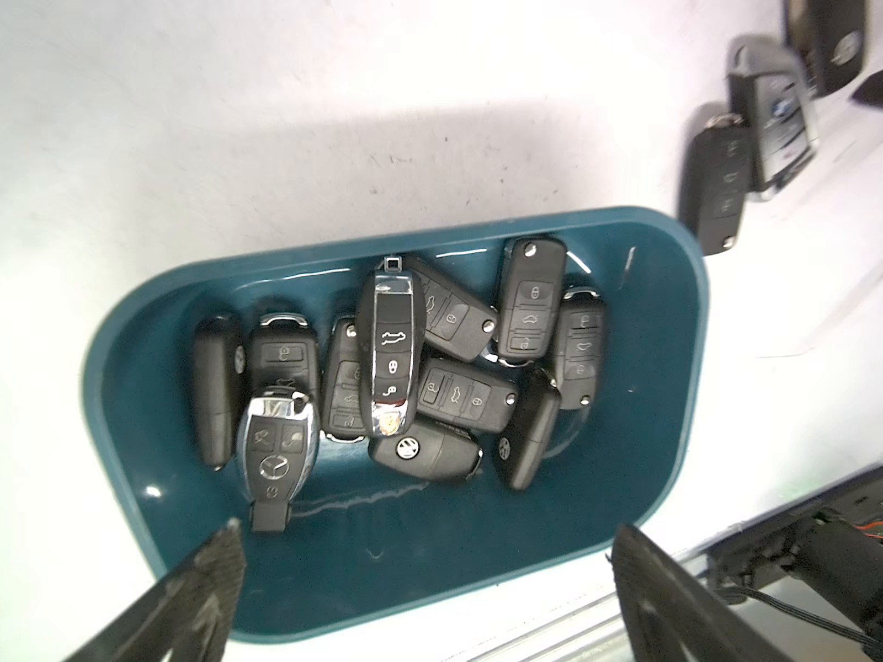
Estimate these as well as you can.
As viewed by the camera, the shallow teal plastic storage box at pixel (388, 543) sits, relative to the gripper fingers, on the left.
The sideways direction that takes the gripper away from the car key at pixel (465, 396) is left.
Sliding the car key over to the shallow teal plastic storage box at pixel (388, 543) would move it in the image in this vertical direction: down.
